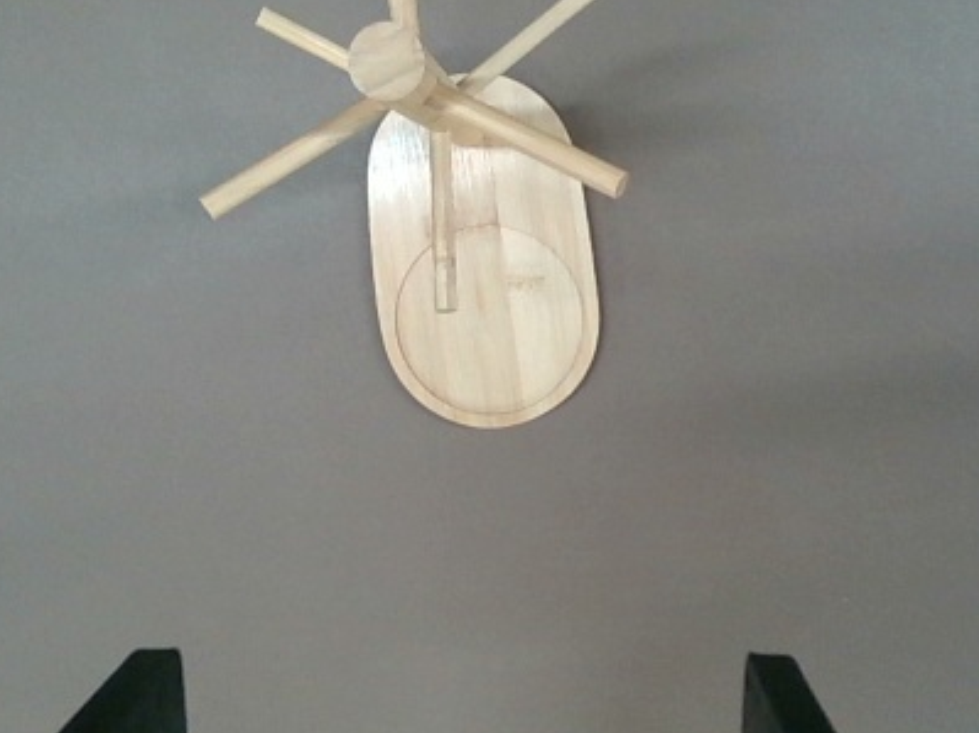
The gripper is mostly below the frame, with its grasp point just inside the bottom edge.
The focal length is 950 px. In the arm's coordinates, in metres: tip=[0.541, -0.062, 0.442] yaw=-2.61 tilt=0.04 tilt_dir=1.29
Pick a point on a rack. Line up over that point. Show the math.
Rack: at (479, 270)
Where the gripper would land: (529, 368)
Gap right in the picture ~ -0.029 m
Gap up in the picture ~ 0.061 m
Picture right, in the arm's axes = (cos(yaw), sin(yaw)) = (cos(-2.61), sin(-2.61)) = (-0.862, -0.507)
Picture up, in the arm's axes = (-sin(yaw), cos(yaw)) = (0.507, -0.862)
Move = gap right * picture right + gap up * picture up = -0.029 * (-0.862, -0.507) + 0.061 * (0.507, -0.862) = (0.056, -0.038) m
Goal = tip + move = (0.541, -0.062) + (0.056, -0.038) = (0.597, -0.100) m
Length of the move = sqrt(0.056**2 + (-0.038)**2) = 0.068 m
Lined up already (within 0.02 m)? 0.068 >= 0.02, so no
